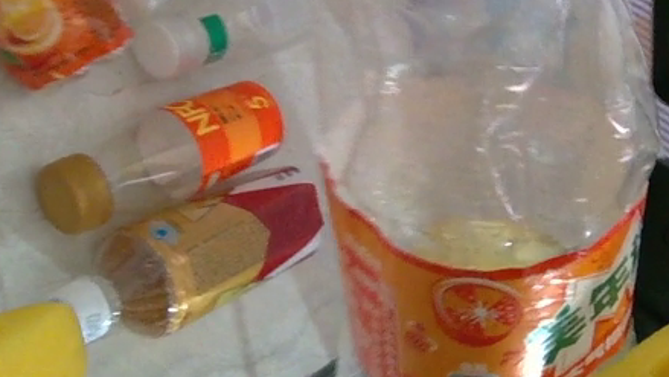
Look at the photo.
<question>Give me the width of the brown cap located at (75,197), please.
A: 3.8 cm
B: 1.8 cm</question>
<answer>A: 3.8 cm</answer>
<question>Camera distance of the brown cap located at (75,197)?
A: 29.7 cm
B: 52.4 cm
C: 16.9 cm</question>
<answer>A: 29.7 cm</answer>
